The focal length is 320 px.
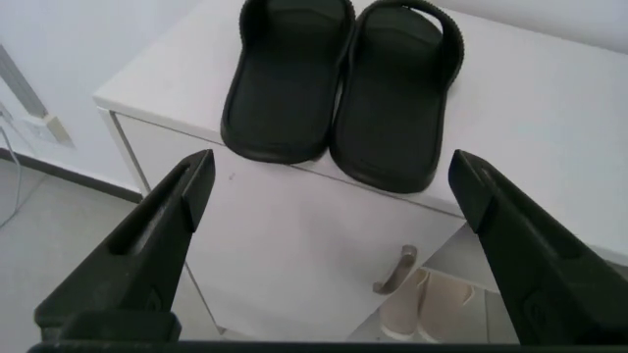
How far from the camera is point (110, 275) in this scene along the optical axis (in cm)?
6.8

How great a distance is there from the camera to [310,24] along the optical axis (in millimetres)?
318

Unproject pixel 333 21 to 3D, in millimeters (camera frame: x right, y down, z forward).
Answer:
(21, -154, 317)

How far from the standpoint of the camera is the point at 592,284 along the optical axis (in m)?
0.069

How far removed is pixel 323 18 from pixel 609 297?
1.041 ft

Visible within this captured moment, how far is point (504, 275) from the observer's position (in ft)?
0.303

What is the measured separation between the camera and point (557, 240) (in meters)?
0.080

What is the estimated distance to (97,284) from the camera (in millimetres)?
66

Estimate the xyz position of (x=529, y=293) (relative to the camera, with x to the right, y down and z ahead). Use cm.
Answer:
(5.5, 3.0, 8.1)

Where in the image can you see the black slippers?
(339, 93)

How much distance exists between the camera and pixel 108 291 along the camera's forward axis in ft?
0.211

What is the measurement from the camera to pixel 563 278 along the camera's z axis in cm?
7.0
